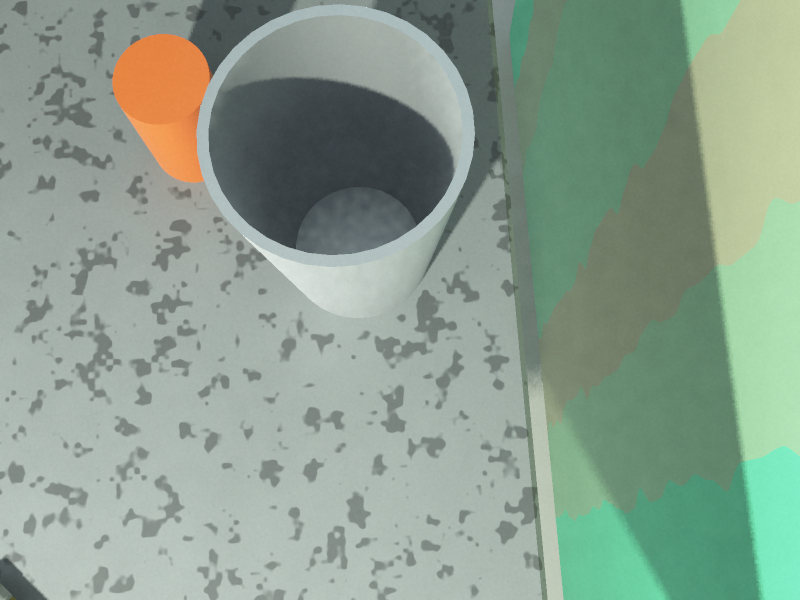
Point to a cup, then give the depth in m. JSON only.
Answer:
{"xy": [338, 151], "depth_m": 0.361}

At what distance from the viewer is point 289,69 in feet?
1.002

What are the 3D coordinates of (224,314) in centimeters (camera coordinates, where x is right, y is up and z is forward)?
(-6.0, -0.5, 38.3)

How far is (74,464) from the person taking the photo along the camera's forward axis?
1.223 ft

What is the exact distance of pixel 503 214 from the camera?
38.9cm

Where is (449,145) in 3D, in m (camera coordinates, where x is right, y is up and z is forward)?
(0.013, 0.042, 0.302)

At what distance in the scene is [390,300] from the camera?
35.7cm

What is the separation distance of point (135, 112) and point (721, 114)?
296mm

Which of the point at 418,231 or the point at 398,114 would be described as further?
the point at 398,114

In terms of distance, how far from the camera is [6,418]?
377 millimetres

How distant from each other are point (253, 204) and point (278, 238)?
1.23 inches

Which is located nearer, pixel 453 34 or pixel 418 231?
pixel 418 231

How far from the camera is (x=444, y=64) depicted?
283mm

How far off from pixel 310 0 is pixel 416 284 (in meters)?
0.119

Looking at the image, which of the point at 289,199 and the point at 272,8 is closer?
the point at 289,199

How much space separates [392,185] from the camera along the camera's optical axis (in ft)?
1.243

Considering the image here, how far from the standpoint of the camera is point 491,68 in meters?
0.402

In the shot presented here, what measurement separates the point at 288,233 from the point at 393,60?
0.090 meters
